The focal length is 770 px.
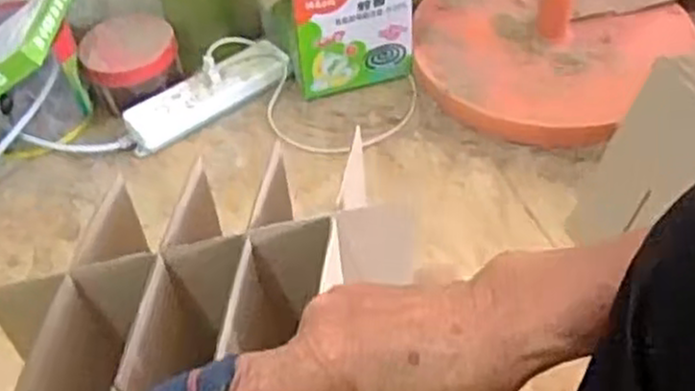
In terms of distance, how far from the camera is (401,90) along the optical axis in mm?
867

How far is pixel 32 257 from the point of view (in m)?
0.75

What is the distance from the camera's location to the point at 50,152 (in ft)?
2.77

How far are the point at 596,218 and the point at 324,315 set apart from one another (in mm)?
443

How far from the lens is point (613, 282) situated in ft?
0.98

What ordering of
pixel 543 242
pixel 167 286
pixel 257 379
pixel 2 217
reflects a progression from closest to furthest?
pixel 257 379, pixel 167 286, pixel 543 242, pixel 2 217

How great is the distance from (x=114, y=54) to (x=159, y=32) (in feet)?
0.18

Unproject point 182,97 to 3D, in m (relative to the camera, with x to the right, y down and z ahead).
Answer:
(-0.182, -0.109, 0.845)

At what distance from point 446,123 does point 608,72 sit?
0.620 ft

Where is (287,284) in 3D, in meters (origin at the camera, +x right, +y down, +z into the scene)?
(-0.040, 0.059, 0.523)

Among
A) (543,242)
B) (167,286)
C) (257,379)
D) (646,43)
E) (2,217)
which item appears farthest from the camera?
(646,43)

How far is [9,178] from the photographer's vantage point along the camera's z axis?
829 millimetres

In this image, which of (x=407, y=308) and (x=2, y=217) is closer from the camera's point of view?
(x=407, y=308)

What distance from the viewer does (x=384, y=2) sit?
794 mm

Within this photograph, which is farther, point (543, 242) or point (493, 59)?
point (493, 59)

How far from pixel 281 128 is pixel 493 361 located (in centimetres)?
56.8

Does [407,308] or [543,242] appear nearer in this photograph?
[407,308]

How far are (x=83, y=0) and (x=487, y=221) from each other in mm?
542

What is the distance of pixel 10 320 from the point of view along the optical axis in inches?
20.10

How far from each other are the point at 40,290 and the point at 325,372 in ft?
0.94

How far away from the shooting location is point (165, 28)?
843 mm

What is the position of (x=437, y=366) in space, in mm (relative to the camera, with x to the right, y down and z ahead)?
(34, 65, 297)

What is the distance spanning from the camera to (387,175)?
0.78 meters
